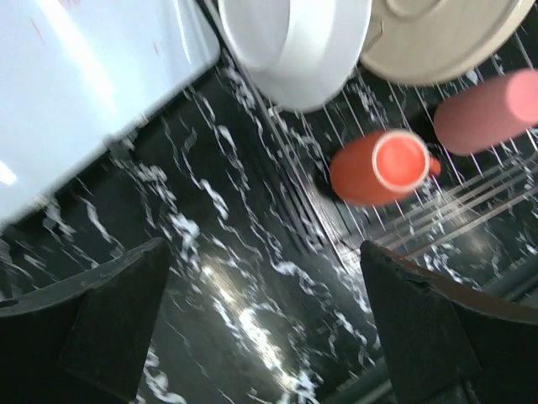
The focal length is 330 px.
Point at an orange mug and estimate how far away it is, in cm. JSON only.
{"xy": [378, 168], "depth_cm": 30.7}
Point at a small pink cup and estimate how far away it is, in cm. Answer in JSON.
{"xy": [488, 114], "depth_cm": 33.7}
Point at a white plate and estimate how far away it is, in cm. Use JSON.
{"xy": [434, 39], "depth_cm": 33.0}
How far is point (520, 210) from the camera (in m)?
0.45
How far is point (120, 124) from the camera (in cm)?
38.3
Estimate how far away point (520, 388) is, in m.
0.06
